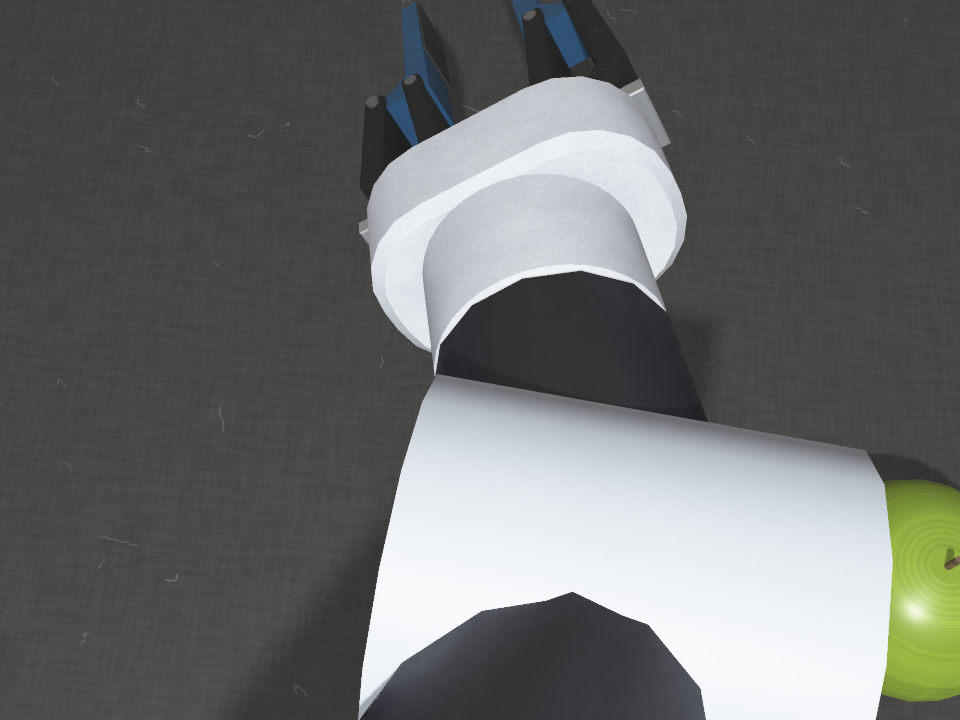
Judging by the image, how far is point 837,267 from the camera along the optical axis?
0.518 m

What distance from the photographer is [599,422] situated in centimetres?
21.9

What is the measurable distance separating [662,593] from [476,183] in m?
0.139

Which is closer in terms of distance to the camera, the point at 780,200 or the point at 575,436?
the point at 575,436

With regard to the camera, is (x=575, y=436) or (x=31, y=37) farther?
(x=31, y=37)

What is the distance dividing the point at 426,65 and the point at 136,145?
20.1 cm

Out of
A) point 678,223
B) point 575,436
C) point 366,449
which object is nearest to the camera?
point 575,436

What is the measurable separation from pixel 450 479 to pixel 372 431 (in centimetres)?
29.0

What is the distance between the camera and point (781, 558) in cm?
19.7

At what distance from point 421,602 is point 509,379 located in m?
0.063

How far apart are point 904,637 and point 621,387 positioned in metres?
0.212

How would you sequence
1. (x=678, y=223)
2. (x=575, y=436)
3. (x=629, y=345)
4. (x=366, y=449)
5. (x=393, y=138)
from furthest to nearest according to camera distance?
1. (x=366, y=449)
2. (x=393, y=138)
3. (x=678, y=223)
4. (x=629, y=345)
5. (x=575, y=436)

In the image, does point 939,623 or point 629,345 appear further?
point 939,623

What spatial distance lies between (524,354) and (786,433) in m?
0.271

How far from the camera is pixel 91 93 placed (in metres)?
0.554

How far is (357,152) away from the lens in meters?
0.541

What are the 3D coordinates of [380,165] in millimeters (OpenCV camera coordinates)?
(-31, -61, 366)

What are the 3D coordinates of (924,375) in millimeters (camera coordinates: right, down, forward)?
(189, 7, 498)

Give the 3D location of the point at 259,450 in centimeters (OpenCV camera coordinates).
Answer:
(-9.2, 3.8, 48.6)

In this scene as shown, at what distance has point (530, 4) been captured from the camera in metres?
0.391

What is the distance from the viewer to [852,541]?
199mm

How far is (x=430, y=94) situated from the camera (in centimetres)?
39.1

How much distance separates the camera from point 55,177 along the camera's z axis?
537 mm
